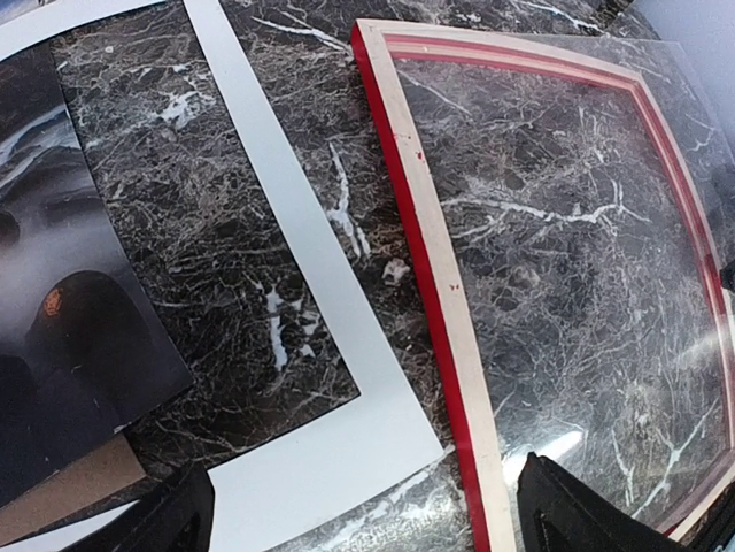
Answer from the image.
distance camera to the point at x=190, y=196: 19 cm
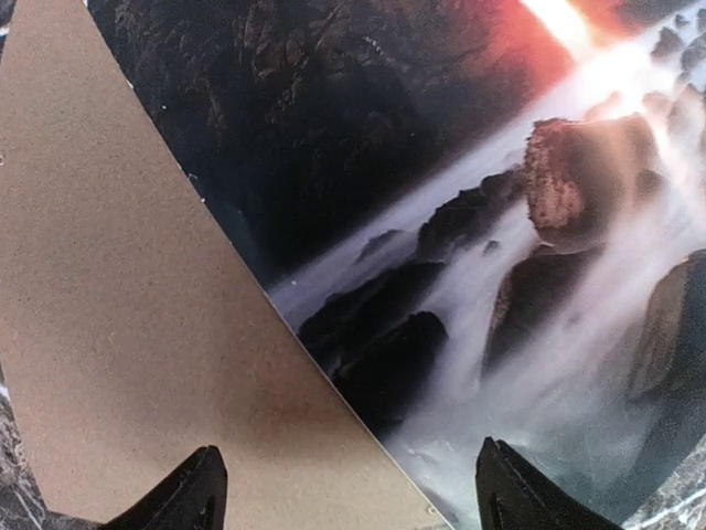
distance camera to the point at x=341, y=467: 11 cm
